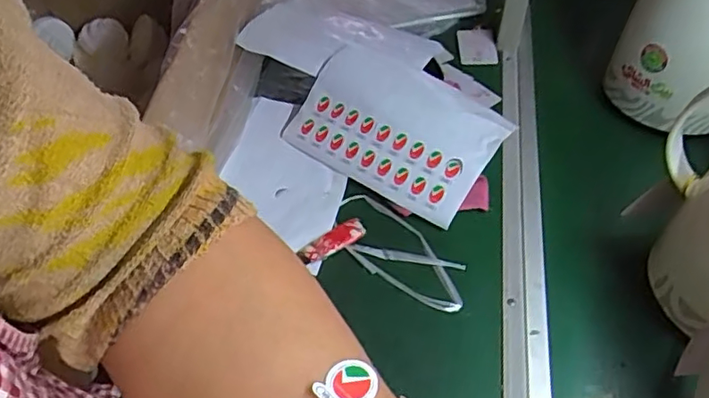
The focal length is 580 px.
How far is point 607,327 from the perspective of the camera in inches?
22.65

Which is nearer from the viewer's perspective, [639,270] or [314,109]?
[639,270]

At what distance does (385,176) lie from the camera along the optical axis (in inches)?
25.30

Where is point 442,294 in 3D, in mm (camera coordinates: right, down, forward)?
(85, 93, 564)

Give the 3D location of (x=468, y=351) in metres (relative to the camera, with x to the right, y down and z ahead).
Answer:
(0.103, 0.138, 0.530)

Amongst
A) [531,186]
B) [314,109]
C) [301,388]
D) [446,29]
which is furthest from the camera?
[446,29]

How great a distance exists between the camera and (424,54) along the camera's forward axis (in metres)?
0.763

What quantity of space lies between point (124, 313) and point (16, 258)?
4.5 cm

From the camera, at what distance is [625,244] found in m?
0.627

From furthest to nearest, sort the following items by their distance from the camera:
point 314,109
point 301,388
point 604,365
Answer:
point 314,109 > point 604,365 > point 301,388

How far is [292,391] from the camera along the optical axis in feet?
0.717

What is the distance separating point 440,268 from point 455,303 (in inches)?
1.64

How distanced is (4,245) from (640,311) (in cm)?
54.8

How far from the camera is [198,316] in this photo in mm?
232

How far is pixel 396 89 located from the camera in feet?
2.228

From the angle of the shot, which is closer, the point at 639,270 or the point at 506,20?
the point at 639,270

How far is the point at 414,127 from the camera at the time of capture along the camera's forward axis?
65.9 cm

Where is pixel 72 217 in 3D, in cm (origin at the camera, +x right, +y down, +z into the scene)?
(-10.6, 0.7, 21.9)

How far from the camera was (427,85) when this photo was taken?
0.699m

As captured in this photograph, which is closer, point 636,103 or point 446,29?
point 636,103

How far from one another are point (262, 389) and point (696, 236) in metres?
0.445

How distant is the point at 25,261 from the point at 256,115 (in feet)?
1.772
